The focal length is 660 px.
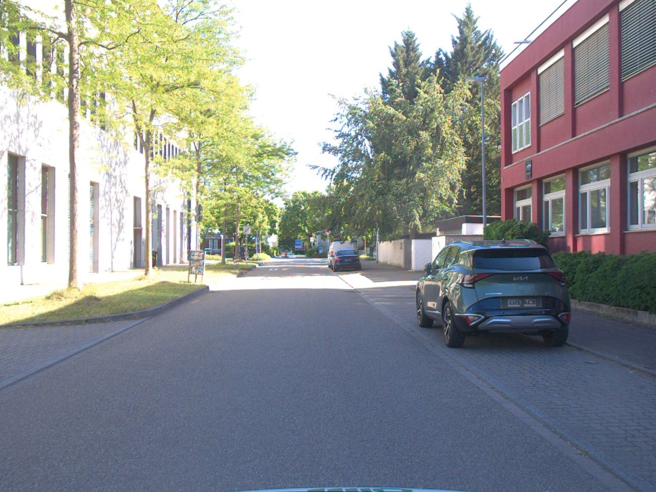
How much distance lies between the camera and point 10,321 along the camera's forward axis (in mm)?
12872

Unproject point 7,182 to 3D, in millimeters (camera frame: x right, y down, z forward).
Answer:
(-10951, -2062, 22554)

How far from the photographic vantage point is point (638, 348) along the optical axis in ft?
31.7

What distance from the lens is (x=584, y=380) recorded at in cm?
771

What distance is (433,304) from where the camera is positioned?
11.8m

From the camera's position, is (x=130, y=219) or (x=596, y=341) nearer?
(x=596, y=341)

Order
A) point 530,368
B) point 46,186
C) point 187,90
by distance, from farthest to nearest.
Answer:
point 46,186
point 187,90
point 530,368

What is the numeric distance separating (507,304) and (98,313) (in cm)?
908

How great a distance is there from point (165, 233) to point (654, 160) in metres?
37.9

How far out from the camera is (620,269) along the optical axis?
45.0ft

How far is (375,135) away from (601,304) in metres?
26.7

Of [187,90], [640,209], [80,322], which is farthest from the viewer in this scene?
[187,90]

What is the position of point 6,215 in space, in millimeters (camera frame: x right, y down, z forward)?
(-10924, -997, 22429)

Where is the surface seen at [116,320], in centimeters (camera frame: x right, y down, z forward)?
(-446, 148, 1394)

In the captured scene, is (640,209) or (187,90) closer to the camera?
(640,209)

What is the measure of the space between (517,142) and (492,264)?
16.5 meters

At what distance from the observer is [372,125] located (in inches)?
1550

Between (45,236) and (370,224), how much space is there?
21528 mm

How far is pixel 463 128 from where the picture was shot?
40.0m

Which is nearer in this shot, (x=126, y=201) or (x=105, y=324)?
(x=105, y=324)

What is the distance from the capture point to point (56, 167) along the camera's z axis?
2711 centimetres

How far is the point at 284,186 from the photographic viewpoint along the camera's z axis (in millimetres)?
61387

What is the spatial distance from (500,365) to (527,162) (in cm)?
1633
